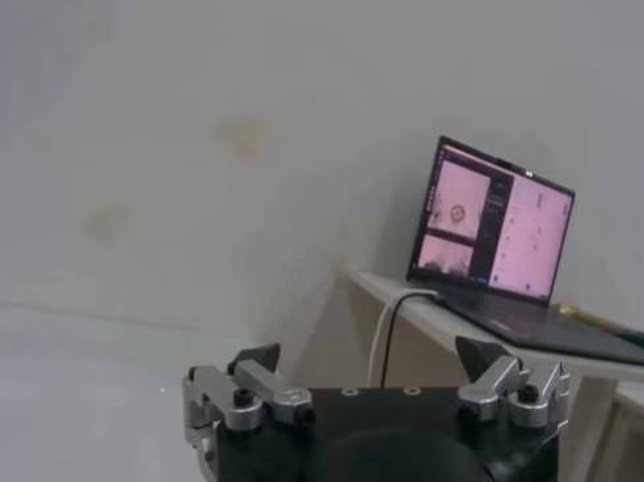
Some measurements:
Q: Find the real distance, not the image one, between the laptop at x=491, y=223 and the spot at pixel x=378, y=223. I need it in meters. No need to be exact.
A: 0.21 m or so.
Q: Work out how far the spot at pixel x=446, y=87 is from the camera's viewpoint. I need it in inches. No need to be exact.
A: 32 in.
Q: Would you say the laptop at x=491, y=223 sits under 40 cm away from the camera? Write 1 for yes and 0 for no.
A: 0
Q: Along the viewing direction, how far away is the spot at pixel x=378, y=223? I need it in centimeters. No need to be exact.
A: That's 80 cm.
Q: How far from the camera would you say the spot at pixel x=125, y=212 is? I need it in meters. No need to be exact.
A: The camera is 0.67 m from the spot at pixel x=125, y=212.
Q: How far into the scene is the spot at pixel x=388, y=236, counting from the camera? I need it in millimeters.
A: Close to 813 mm.
